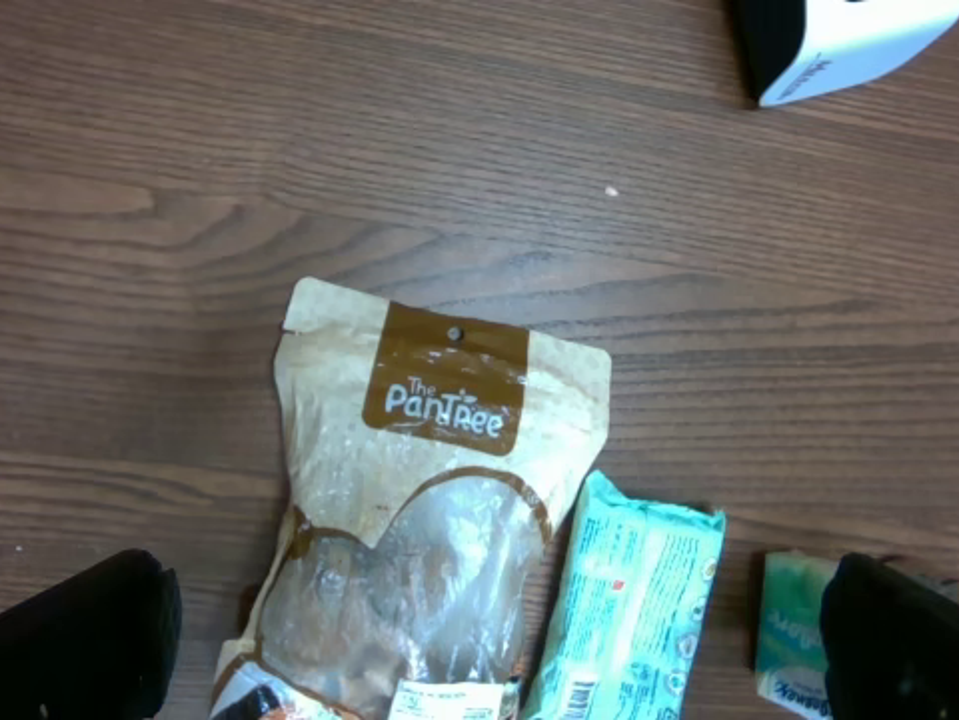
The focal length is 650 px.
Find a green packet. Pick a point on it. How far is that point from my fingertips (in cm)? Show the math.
Where the fingertips would meet: pixel (473, 591), depth ≈ 9.5 cm
Green packet: pixel (644, 553), depth ≈ 30.4 cm
Forward = object depth - fingertip depth = 30.4 - 9.5 = 20.9 cm
Right of the fingertips ≈ 7.8 cm
Down from the fingertips ≈ 5.6 cm
Total distance = √(forward² + right² + down²) = √(20.9² + 7.8² + 5.6²) = 23.0 cm
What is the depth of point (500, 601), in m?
0.29
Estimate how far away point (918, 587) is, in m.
0.08
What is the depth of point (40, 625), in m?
0.07
